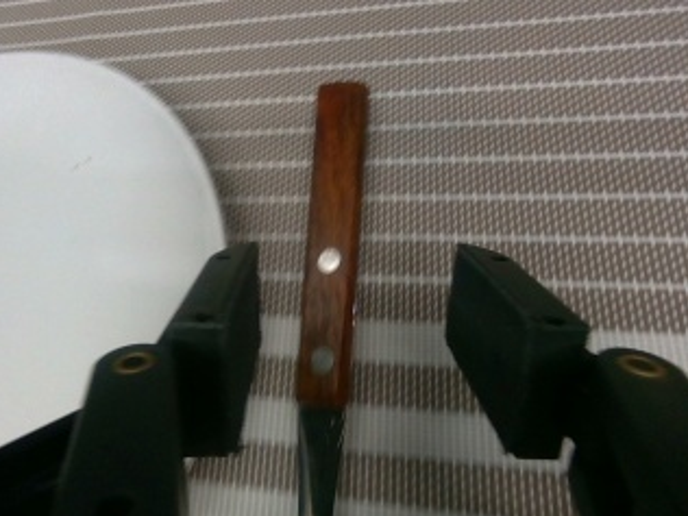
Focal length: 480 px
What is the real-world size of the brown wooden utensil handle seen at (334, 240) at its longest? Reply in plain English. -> The physical length of the brown wooden utensil handle seen at (334, 240) comes to roughly 95 mm.
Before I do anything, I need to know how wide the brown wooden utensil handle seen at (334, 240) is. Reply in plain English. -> A grasp on the brown wooden utensil handle seen at (334, 240) requires a jaw opening of about 14 mm.
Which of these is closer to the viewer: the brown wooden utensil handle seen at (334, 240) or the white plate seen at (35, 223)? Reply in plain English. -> When the brown wooden utensil handle seen at (334, 240) and the white plate seen at (35, 223) are compared by distance to the camera, the closer is the brown wooden utensil handle.
